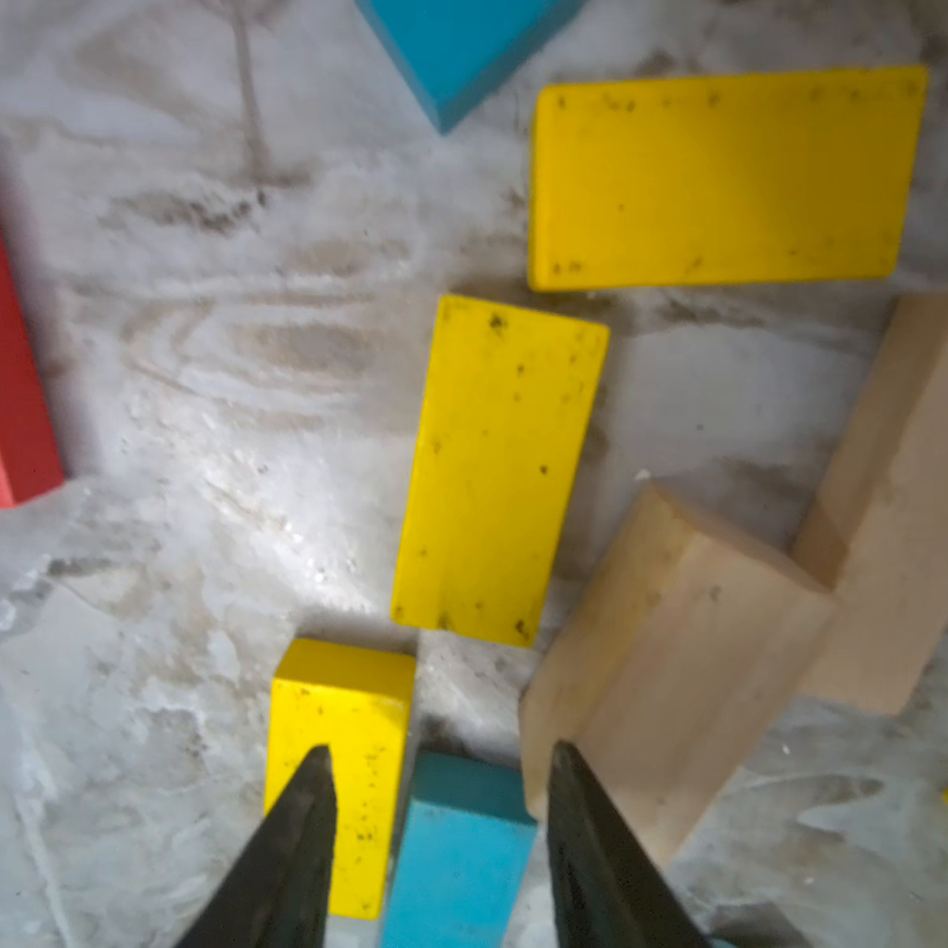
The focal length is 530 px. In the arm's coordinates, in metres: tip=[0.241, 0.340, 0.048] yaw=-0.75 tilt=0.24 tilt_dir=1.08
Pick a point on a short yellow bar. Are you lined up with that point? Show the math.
Short yellow bar: pixel (343, 706)
Going straight down, the gripper lands at: (453, 669)
Offset right in the picture ≈ -0.023 m
Offset up in the picture ≈ 0.001 m
Picture right, in the arm's axes = (cos(yaw), sin(yaw)) = (cos(-0.75), sin(-0.75)) = (0.732, -0.682)
Picture up, in the arm's axes = (-sin(yaw), cos(yaw)) = (0.682, 0.732)
Move = offset right × picture right + offset up × picture up = -0.023 × (0.732, -0.682) + 0.001 × (0.682, 0.732) = (-0.016, 0.016) m
Target = tip + move = (0.241, 0.340) + (-0.016, 0.016) = (0.225, 0.356) m
Distance to move = √((-0.016)² + 0.016²) = 0.023 m
Lined up (within 0.02 m)? 0.023 ≥ 0.02, so no
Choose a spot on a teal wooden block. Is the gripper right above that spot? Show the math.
Teal wooden block: pixel (458, 828)
Going straight down, the gripper lands at: (453, 669)
Offset right in the picture ≈ 0.002 m
Offset up in the picture ≈ -0.030 m
Picture right, in the arm's axes = (cos(yaw), sin(yaw)) = (cos(-0.75), sin(-0.75)) = (0.732, -0.682)
Picture up, in the arm's axes = (-sin(yaw), cos(yaw)) = (0.682, 0.732)
Move = offset right × picture right + offset up × picture up = 0.002 × (0.732, -0.682) + (-0.030) × (0.682, 0.732) = (-0.019, -0.023) m
Target = tip + move = (0.241, 0.340) + (-0.019, -0.023) = (0.222, 0.317) m
Distance to move = √((-0.019)² + (-0.023)²) = 0.030 m
Lined up (within 0.02 m)? 0.030 ≥ 0.02, so no
